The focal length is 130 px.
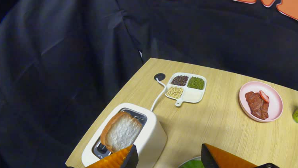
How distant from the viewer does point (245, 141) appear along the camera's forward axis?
28.2 cm

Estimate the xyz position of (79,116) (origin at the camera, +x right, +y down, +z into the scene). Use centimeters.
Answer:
(-47.2, 23.0, 75.7)

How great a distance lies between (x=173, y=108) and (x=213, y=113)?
0.477 feet

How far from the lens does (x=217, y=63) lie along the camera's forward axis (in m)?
0.672

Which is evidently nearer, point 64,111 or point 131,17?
point 64,111

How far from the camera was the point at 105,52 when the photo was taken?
85.2cm

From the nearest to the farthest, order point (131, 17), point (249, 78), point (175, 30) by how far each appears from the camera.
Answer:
point (249, 78) → point (175, 30) → point (131, 17)

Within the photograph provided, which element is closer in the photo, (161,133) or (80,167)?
(161,133)

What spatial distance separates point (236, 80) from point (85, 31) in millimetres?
931

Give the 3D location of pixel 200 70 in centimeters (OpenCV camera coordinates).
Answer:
(25.0, -8.0, 59.6)

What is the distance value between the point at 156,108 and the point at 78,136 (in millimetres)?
646

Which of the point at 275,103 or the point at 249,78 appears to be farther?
the point at 249,78

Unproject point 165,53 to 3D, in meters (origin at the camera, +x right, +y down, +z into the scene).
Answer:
(0.114, -0.254, 0.930)

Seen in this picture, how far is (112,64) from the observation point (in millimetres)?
898

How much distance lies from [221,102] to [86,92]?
795mm

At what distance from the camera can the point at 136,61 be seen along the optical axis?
38.94 inches

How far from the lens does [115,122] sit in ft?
0.763

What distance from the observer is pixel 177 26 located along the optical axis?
0.670 meters

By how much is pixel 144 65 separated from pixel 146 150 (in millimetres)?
564

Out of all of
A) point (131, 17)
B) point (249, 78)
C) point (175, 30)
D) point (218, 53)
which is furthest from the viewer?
point (131, 17)

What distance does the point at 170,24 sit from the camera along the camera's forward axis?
69.1 cm

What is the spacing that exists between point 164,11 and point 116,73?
584 millimetres

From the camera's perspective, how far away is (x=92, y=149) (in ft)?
0.778
